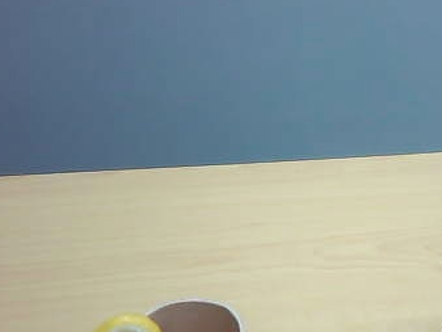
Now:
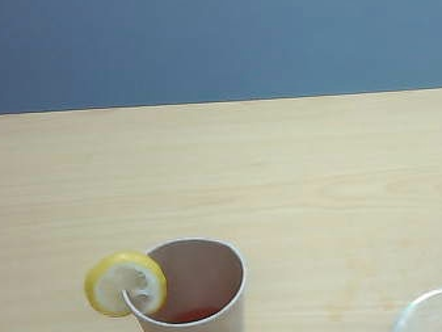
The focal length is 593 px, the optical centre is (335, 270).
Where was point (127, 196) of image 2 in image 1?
[128, 255]
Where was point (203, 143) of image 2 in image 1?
[203, 205]
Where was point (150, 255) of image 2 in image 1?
[150, 316]
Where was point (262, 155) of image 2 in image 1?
[259, 216]
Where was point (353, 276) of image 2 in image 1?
out of view
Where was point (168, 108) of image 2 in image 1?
[169, 170]
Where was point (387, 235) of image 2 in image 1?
[379, 295]
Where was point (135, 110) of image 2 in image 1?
[137, 173]
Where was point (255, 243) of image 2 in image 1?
[251, 302]
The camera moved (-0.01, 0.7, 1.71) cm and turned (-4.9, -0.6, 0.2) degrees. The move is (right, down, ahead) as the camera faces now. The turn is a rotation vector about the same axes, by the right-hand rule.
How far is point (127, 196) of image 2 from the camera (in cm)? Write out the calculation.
Same point in image 1: (128, 255)
Lens distortion: small
Without the rotation = (128, 255) rotated by (4.9, 0.6, -0.2) degrees = (134, 205)
Parallax in y = 205 - 196 = 9 px, too small to triangulate
Estimated depth ≈ 56.8 cm
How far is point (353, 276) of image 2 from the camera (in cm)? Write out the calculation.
Same point in image 1: out of view, so can't triangulate
Estimated depth ≈ 49.6 cm
